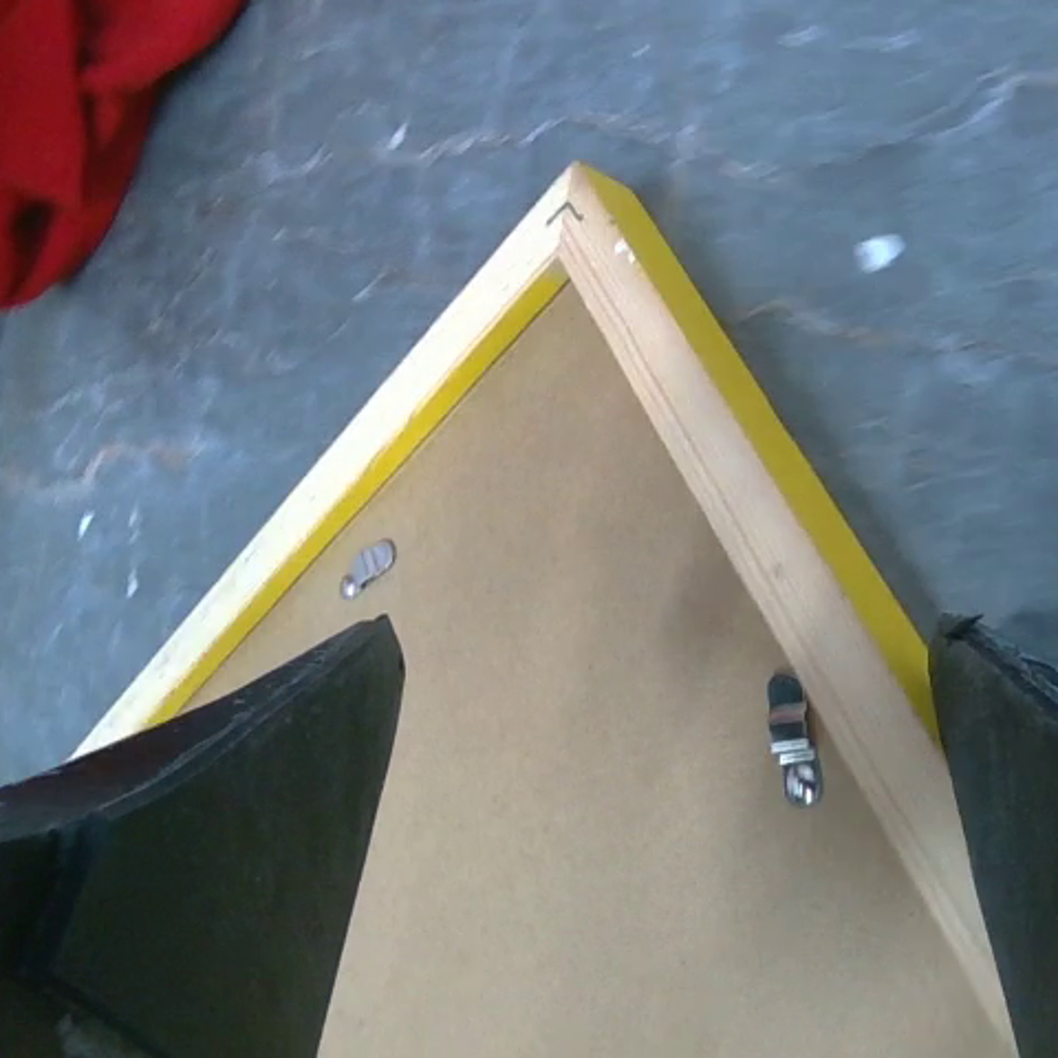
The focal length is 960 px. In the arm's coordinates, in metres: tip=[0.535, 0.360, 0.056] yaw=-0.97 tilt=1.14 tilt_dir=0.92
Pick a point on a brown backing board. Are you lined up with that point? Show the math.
Brown backing board: at (609, 902)
Where the gripper would land if lowered vertically: (773, 645)
Gap right in the image ≈ -0.041 m
Gap up in the image ≈ -0.052 m
Image right, in the arm's axes = (cos(yaw), sin(yaw)) = (cos(-0.97), sin(-0.97)) = (0.565, -0.825)
Image up, in the arm's axes = (-sin(yaw), cos(yaw)) = (0.825, 0.565)
Move = gap right × image right + gap up × image up = -0.041 × (0.565, -0.825) + (-0.052) × (0.825, 0.565) = (-0.066, 0.004) m
Target = tip + move = (0.535, 0.360) + (-0.066, 0.004) = (0.469, 0.364) m
Length of the move = √((-0.066)² + 0.004²) = 0.066 m
Lined up (within 0.02 m)? 0.066 ≥ 0.02, so no
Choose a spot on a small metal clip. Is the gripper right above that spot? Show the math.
Small metal clip: at (790, 717)
Where the gripper would land if lowered vertically: (773, 645)
Gap right in the image ≈ 0.005 m
Gap up in the image ≈ -0.013 m
Image right, in the arm's axes = (cos(yaw), sin(yaw)) = (cos(-0.97), sin(-0.97)) = (0.565, -0.825)
Image up, in the arm's axes = (-sin(yaw), cos(yaw)) = (0.825, 0.565)
Move = gap right × image right + gap up × image up = 0.005 × (0.565, -0.825) + (-0.013) × (0.825, 0.565) = (-0.008, -0.011) m
Target = tip + move = (0.535, 0.360) + (-0.008, -0.011) = (0.527, 0.349) m
Length of the move = √((-0.008)² + (-0.011)²) = 0.014 m
Lined up (within 0.02 m)? 0.014 < 0.02, so yes
